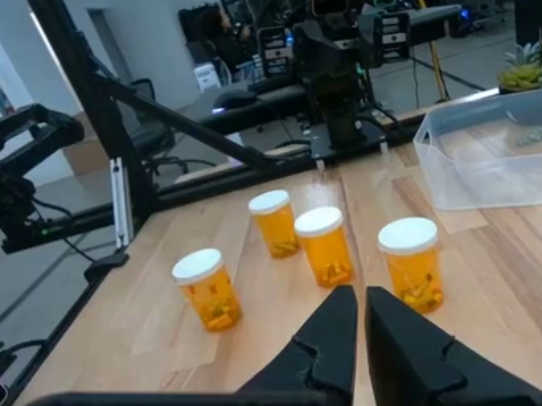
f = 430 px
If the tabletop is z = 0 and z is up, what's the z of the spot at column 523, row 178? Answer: Relative to the tabletop, the height of the spot at column 523, row 178 is 32 mm.
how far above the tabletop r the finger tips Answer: The fingertips are 171 mm off the tabletop.
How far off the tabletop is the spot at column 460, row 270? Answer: The spot at column 460, row 270 is 0 mm above the tabletop.
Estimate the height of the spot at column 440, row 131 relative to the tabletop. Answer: Relative to the tabletop, the height of the spot at column 440, row 131 is 39 mm.
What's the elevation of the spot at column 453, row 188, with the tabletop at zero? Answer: Relative to the tabletop, the height of the spot at column 453, row 188 is 25 mm.
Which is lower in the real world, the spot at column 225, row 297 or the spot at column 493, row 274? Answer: The one that's lower is the spot at column 493, row 274.
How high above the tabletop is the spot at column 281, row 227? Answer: Relative to the tabletop, the height of the spot at column 281, row 227 is 35 mm.
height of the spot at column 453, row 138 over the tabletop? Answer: Measured up from the tabletop, the spot at column 453, row 138 is at 24 mm.
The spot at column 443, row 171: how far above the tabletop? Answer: Relative to the tabletop, the height of the spot at column 443, row 171 is 45 mm.
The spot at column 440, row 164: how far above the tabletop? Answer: Relative to the tabletop, the height of the spot at column 440, row 164 is 52 mm.
